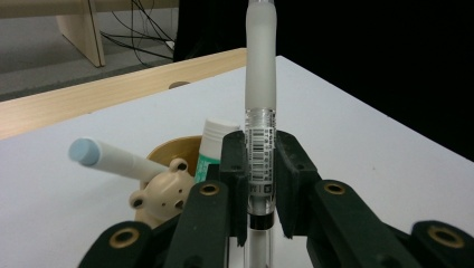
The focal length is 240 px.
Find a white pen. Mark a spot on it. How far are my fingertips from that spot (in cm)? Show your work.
Where the fingertips would meet: at (257, 150), depth: about 11.4 cm
White pen: at (96, 154), depth: about 10.6 cm
Forward = object depth - fingertip depth = 10.6 - 11.4 = -0.8 cm
Right of the fingertips: about -7.1 cm
Down from the fingertips: about 0.2 cm
Total distance = sqrt(forward^2 + right^2 + down^2) = sqrt((-0.8)^2 + (-7.1)^2 + 0.2^2) = 7.1 cm
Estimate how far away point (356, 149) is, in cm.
34.4
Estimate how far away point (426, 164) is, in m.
0.347
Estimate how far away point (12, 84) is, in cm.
129.6
